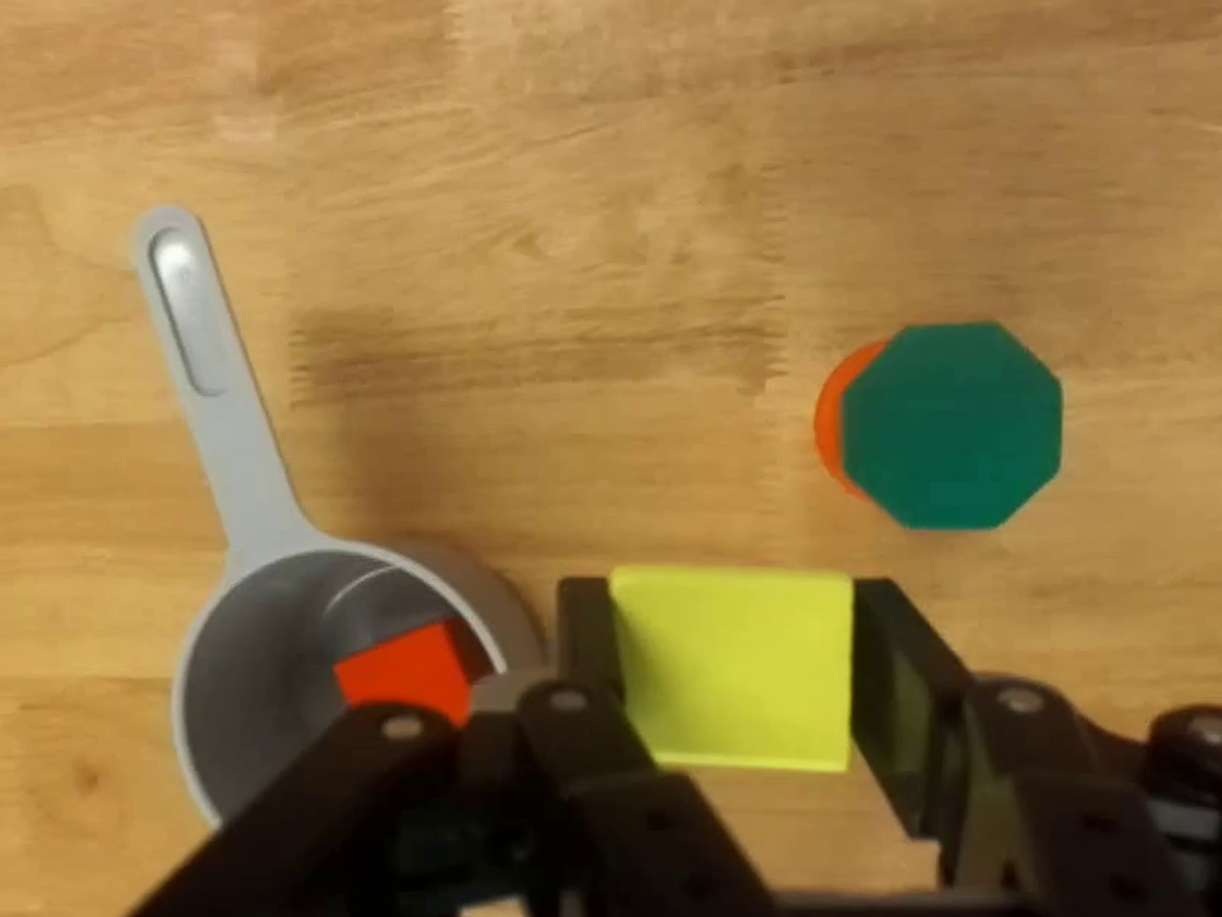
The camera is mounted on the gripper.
1. Measure the width of the green octagonal block at (951, 407) from the image. Reply in plain English.
3.7 centimeters, roughly.
2. Say the depth of the yellow block at (732, 633). Reply in plain English.
Somewhere near 15.6 centimeters.
3. The red block at (423, 666) — depth? Reply in plain English.
I'd estimate 27.5 centimeters.
